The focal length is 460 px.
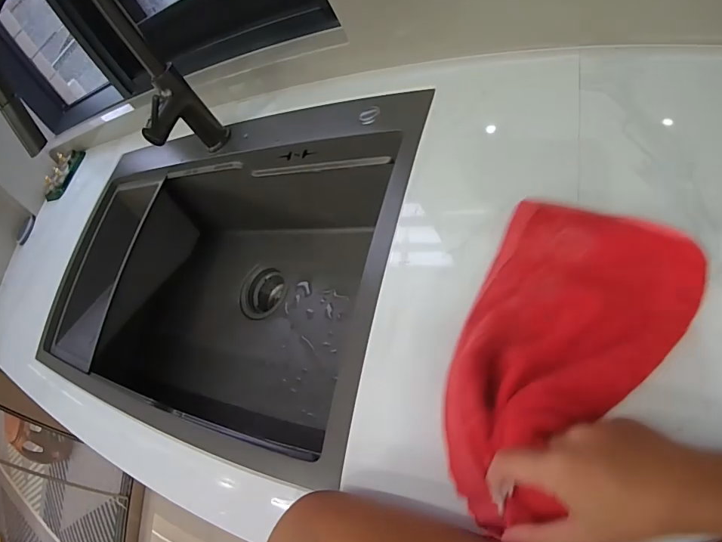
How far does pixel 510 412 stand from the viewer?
0.933 feet

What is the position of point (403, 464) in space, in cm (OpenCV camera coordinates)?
(2.7, 15.4, 34.9)

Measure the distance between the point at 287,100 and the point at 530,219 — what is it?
0.462 m

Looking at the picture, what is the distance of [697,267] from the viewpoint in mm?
285

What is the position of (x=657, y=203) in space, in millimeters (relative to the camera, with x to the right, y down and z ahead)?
(256, -58, 342)

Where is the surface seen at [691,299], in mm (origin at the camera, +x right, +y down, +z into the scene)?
(242, 26, 280)

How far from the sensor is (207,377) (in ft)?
2.775

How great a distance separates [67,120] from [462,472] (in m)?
1.478

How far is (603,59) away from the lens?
442 millimetres

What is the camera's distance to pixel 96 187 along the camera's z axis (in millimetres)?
953

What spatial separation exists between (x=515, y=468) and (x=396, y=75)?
517 mm

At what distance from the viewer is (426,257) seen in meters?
0.433

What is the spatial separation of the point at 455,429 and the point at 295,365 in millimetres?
478

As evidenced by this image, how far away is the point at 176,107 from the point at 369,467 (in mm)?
552

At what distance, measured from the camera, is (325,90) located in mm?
651

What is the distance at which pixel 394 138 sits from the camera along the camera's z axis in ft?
1.793

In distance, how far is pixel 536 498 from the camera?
0.253 metres
